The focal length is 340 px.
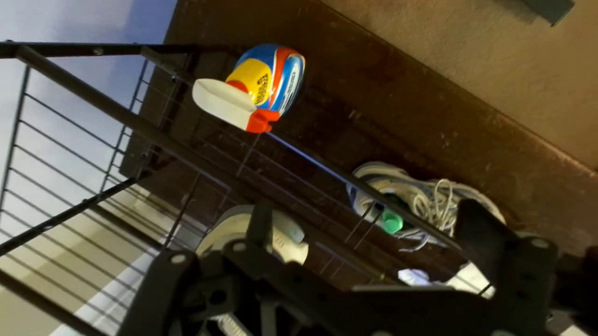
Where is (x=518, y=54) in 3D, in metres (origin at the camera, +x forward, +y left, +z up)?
(1.178, -0.745, 0.399)

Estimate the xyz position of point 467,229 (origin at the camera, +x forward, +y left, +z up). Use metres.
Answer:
(0.149, -0.072, -0.026)

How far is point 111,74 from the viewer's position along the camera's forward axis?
92.8 centimetres

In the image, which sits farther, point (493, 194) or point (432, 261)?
point (432, 261)

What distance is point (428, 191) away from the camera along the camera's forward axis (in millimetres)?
549

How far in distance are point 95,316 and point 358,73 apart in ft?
4.157

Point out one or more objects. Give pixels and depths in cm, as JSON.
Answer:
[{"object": "dresser", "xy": [373, 121], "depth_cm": 59.0}]

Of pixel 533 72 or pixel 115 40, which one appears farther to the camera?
pixel 533 72

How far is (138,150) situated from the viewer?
683 millimetres

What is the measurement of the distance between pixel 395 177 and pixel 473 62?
87.5cm

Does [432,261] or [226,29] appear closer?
[226,29]

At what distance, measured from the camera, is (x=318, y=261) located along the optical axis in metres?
0.712

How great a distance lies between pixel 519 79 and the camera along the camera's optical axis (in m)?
1.202

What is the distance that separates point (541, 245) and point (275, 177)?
22.19 inches

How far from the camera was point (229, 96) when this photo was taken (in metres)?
0.354

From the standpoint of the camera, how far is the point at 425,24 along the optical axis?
121.2 centimetres

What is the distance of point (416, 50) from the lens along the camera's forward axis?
1247 millimetres
